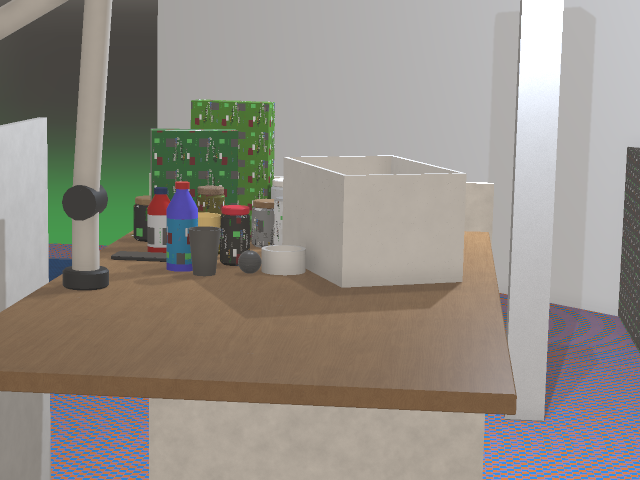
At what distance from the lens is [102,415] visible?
4.350 m

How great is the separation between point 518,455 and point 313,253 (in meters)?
1.500

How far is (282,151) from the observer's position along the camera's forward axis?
24.923 feet

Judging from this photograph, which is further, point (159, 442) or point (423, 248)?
point (159, 442)

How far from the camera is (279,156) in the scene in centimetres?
761.9

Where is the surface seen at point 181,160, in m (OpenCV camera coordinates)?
(-0.311, -0.178, 3.034)

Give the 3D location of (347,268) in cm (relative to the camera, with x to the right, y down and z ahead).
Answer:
(5.4, 5.6, 264.1)

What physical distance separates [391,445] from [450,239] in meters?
1.040

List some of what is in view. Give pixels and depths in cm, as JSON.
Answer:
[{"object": "ball", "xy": [249, 261], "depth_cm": 274.7}]

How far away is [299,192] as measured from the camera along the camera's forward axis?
286.8cm

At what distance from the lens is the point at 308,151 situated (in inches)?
292.87

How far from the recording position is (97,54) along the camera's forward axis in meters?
2.508

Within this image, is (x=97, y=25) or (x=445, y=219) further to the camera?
(x=445, y=219)

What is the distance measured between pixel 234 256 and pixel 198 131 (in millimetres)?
344

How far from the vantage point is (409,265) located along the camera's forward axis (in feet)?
8.809

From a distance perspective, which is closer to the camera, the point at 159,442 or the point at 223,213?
the point at 223,213

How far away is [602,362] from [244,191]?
2420mm

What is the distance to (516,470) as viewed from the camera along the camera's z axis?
12.751 feet
